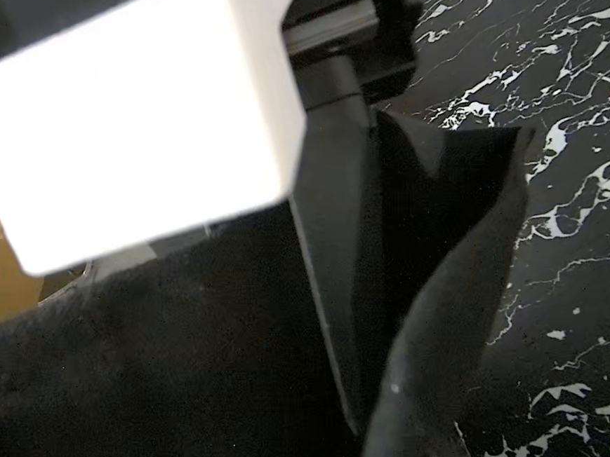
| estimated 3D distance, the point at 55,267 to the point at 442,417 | 7.8 cm |
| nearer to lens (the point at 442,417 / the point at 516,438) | the point at 442,417 |
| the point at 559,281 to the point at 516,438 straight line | 10.8 cm |
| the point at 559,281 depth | 40.1 cm |
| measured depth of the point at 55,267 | 5.9 cm |
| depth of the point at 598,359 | 36.8 cm |
